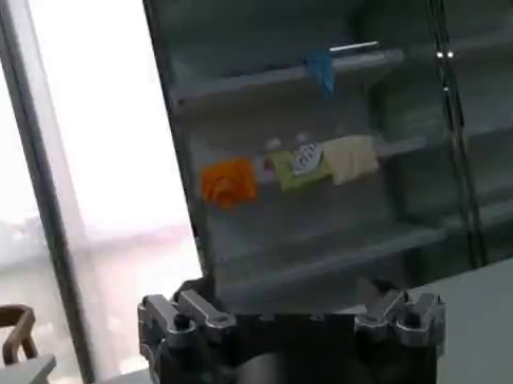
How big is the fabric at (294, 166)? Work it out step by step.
Physical size: about 18.2 cm
Opposite edges: (275, 173), (323, 157)
Size in pixels = sqrt((323 - 275)^2 + (173 - 157)^2) = 51 px
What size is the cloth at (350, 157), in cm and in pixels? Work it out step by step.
Physical size: about 15.3 cm
Opposite edges: (345, 137), (356, 178)
Size in pixels = sqrt((356 - 345)^2 + (178 - 137)^2) = 42 px
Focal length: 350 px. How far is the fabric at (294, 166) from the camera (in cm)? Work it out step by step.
Depth = focal length * physical size / size in pixels = 350 * 18.2 / 51 = 124.9 cm
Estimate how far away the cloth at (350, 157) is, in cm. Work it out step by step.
Depth = focal length * physical size / size in pixels = 350 * 15.3 / 42 = 127.5 cm
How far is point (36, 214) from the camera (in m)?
1.653
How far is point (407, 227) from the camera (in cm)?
147.6
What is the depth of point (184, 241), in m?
1.719
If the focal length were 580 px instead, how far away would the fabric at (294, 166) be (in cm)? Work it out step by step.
Depth = focal length * physical size / size in pixels = 580 * 18.2 / 51 = 207.0 cm
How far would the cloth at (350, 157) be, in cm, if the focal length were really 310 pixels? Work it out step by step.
Depth = focal length * physical size / size in pixels = 310 * 15.3 / 42 = 112.9 cm
